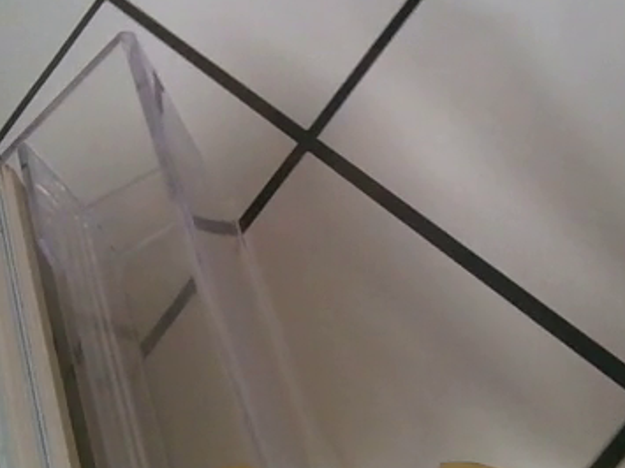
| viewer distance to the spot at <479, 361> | 143 millimeters |
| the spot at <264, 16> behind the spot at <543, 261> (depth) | 53 millimeters |
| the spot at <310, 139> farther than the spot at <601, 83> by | 30 millimeters |
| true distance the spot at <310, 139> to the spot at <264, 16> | 43 millimeters |
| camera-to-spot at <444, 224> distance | 155 millimeters |
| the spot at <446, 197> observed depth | 156 millimeters |
